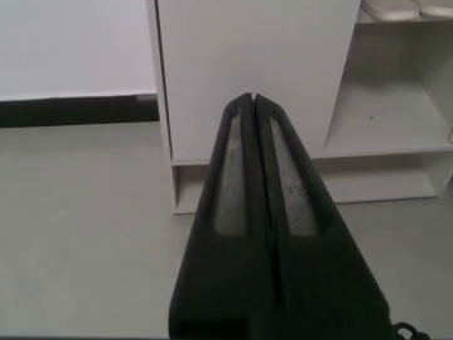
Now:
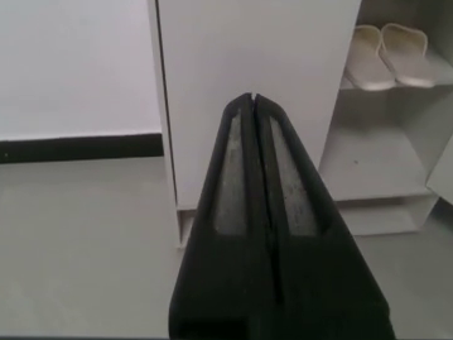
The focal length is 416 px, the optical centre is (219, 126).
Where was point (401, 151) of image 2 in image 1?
[421, 106]
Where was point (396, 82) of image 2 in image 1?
[421, 14]
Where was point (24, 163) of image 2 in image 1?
[7, 128]
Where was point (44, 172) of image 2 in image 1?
[29, 137]
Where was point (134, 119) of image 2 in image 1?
[126, 77]
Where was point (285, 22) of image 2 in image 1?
out of view
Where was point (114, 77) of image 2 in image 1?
[103, 26]
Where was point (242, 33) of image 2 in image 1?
out of view
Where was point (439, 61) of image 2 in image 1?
out of view
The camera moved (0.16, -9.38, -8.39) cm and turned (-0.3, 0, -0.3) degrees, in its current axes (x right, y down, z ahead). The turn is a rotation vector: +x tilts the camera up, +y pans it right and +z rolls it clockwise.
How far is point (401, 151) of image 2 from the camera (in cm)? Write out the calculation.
Same point in image 1: (421, 106)
Lens distortion: small
Without the rotation = (421, 106) rotated by (0.3, 0, 0.3) degrees = (421, 105)
Disparity in y = 105 - 151 = -46 px
Pixels from centre = 105 - 126 = -21 px
Depth = (focal length · move down - pixels from centre · move ahead) / disparity = (416 · (-9.38) - (-21) · (-8.39)) / (-46) = (-3902.08 - 176.19) / (-46) = -4078.27 / (-46) = 88.7 cm
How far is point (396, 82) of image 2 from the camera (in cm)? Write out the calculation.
Same point in image 1: (421, 14)
Lens distortion: small
Without the rotation = (421, 14) rotated by (0.3, 0, 0.3) degrees = (422, 13)
Disparity in y = 13 - 82 = -69 px
Pixels from centre = 13 - 126 = -113 px
Depth = (focal length · move down - pixels from centre · move ahead) / disparity = (416 · (-9.38) - (-113) · (-8.39)) / (-69) = (-3902.08 - 948.07) / (-69) = -4850.15 / (-69) = 70.3 cm
